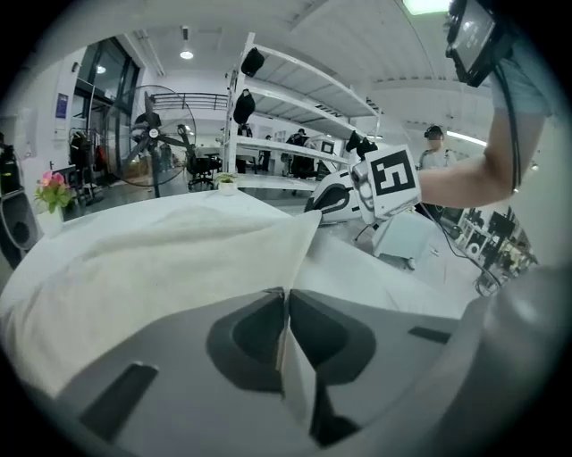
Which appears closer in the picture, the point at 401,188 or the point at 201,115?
the point at 401,188

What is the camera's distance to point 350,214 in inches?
8.21

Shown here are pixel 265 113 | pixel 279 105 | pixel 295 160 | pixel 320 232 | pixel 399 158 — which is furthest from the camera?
pixel 295 160

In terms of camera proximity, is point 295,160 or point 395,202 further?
point 295,160

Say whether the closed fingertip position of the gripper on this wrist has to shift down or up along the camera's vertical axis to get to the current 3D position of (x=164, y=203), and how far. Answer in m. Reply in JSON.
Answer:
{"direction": "up", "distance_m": 0.115}

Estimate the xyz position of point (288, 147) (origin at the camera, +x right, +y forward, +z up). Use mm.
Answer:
(24, 1160, 730)

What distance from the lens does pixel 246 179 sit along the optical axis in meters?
1.213

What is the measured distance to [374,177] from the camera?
15.7cm

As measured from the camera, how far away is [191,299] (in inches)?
4.48

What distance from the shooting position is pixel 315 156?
1452mm

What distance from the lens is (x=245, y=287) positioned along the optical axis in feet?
0.441

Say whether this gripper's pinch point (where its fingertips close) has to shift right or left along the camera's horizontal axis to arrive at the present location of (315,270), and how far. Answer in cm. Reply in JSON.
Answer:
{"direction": "right", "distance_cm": 3.3}

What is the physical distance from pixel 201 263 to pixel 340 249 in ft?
0.704

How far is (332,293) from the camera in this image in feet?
0.474

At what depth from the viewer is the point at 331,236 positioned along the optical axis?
0.263 meters

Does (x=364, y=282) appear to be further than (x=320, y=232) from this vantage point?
No

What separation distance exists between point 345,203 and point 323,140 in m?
1.629

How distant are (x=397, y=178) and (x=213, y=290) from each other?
0.249m

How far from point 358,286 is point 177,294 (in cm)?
21.7

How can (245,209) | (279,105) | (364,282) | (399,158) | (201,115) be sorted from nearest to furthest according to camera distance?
(399,158), (364,282), (245,209), (279,105), (201,115)

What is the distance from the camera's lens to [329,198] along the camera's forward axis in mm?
241

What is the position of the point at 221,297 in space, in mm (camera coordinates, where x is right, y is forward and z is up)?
(-66, 122, -75)

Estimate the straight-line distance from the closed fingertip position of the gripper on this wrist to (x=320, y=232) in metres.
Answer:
0.177

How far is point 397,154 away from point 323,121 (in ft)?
5.601

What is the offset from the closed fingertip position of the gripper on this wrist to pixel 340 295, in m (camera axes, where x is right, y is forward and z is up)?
(0.056, 0.031, -0.029)

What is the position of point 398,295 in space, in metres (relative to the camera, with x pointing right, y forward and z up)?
(0.154, 0.140, -0.096)

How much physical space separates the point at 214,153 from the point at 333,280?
259.2cm
